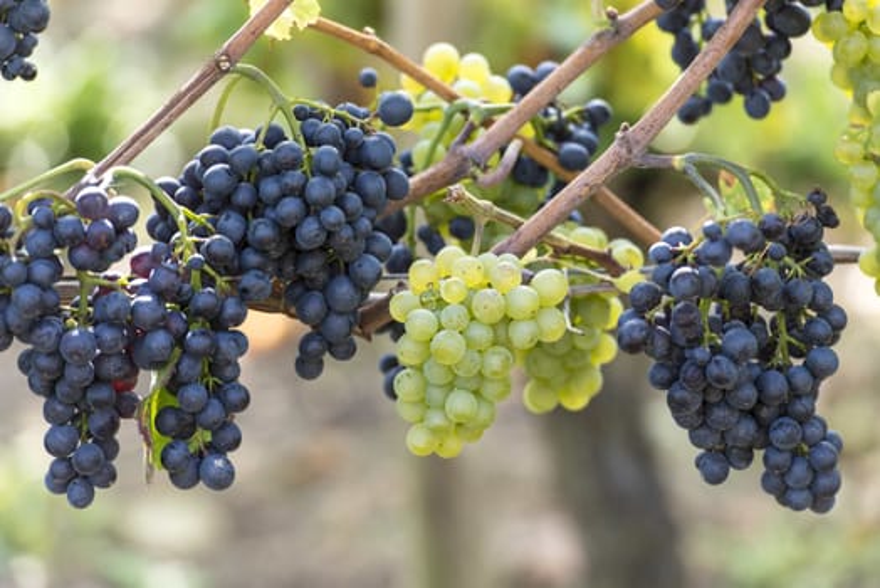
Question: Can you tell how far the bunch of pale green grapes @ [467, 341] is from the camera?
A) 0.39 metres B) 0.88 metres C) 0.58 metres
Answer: B)

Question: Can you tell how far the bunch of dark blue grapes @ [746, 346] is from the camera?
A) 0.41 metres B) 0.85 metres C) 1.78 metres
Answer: B)

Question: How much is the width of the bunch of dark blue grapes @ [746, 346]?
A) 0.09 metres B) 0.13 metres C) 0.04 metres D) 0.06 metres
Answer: A)

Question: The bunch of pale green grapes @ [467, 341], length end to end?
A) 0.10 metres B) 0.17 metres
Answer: A)

